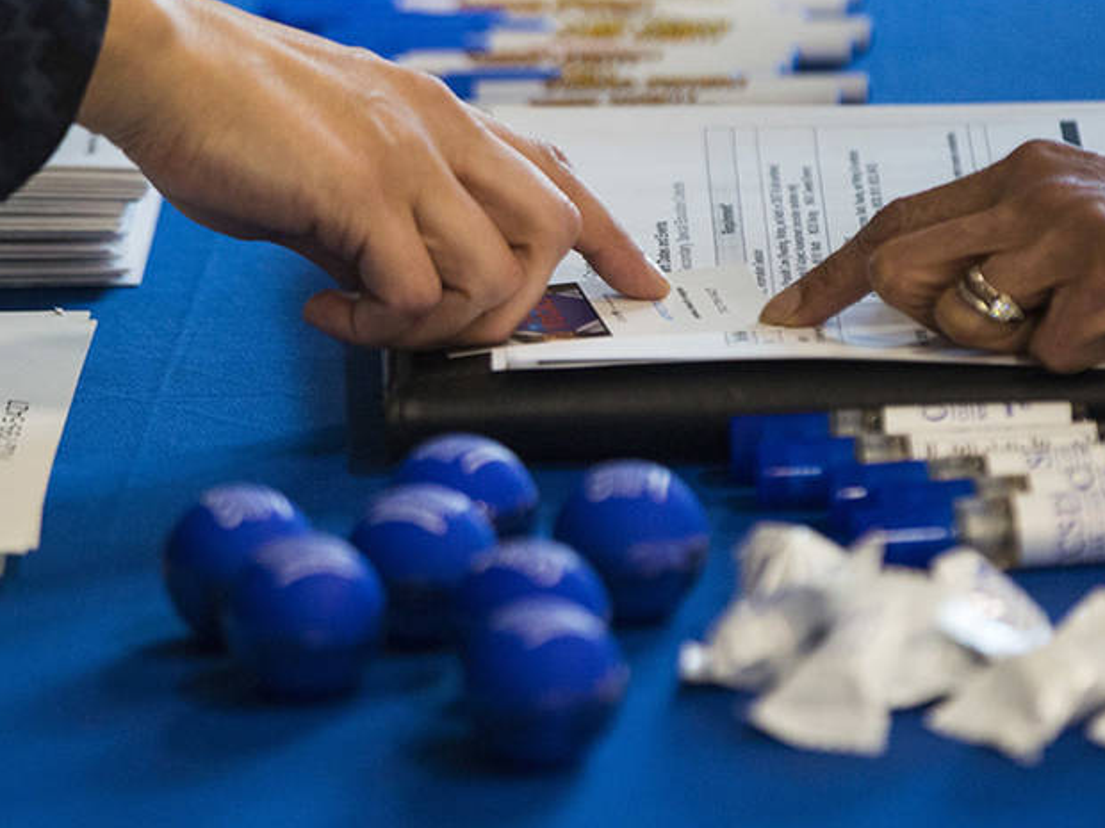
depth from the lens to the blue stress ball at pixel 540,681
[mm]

approx. 723 millimeters

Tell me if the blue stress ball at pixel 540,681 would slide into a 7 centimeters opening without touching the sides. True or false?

true

